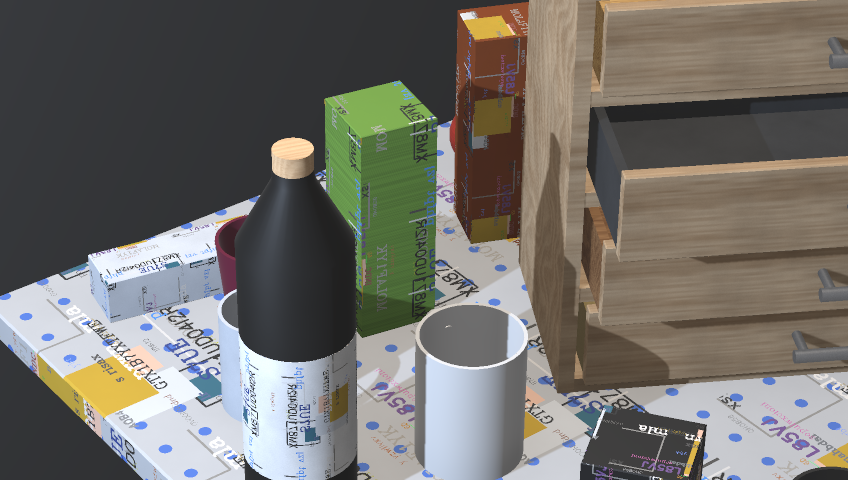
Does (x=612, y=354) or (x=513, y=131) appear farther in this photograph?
(x=513, y=131)

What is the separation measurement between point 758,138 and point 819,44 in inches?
5.71

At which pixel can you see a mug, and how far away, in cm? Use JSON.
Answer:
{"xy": [470, 401], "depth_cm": 175.3}

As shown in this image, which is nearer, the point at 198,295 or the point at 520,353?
the point at 520,353

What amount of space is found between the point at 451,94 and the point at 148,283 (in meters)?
0.527

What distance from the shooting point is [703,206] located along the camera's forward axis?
66.44 inches

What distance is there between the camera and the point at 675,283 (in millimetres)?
1780

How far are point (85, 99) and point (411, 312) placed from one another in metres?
0.373

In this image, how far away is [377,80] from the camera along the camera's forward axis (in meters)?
2.305

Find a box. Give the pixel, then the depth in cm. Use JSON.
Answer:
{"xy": [386, 200], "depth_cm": 189.0}

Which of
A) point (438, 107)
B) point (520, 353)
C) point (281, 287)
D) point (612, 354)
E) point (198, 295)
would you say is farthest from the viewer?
point (438, 107)

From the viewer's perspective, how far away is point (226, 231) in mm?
1902

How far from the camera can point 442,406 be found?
1.763 metres

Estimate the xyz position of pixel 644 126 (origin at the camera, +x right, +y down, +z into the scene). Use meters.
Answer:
(0.180, -0.093, 1.867)

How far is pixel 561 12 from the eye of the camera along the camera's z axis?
1.762 m

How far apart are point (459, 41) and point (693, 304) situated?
364 mm

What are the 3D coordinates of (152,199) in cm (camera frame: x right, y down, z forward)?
(-26.0, -3.9, 219.1)

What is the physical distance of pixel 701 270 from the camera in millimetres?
1776

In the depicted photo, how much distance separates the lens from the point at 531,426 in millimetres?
1859
